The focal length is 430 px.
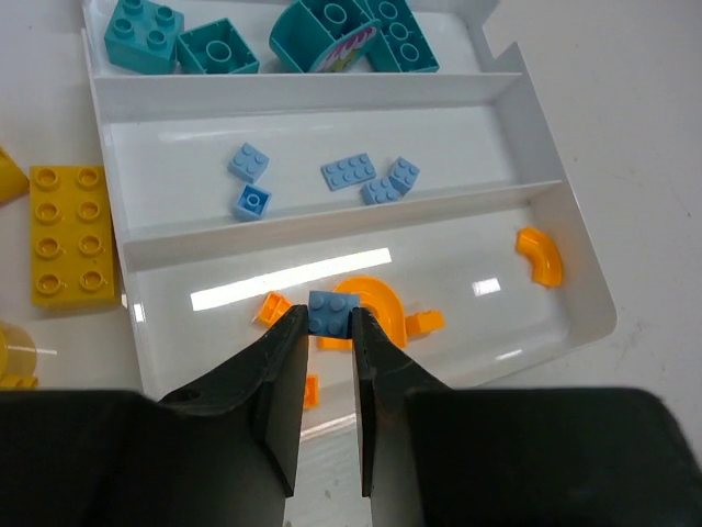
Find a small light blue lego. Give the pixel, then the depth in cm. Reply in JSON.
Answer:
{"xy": [331, 311], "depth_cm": 15.1}

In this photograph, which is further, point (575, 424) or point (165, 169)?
point (165, 169)

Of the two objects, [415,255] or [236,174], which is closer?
[236,174]

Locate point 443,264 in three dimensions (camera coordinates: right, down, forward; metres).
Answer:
(0.057, -0.003, 0.269)

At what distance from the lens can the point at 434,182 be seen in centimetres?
28.2

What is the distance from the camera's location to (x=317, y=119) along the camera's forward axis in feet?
0.864

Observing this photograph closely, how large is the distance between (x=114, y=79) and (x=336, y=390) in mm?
186

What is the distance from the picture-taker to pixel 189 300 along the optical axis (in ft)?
0.703

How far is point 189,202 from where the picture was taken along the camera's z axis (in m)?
0.225

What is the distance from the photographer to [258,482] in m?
0.066

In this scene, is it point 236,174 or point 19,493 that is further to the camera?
point 236,174

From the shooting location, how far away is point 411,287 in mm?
258

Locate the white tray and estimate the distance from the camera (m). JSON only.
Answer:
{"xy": [307, 93], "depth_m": 0.248}

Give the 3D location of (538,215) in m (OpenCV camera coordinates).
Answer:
(0.130, -0.038, 0.302)

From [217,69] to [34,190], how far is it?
0.108 metres

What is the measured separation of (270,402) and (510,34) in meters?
0.377

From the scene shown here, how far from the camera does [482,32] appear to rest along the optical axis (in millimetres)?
319

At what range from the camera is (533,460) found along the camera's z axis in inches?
1.19

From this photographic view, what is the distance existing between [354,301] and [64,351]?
14.0 cm
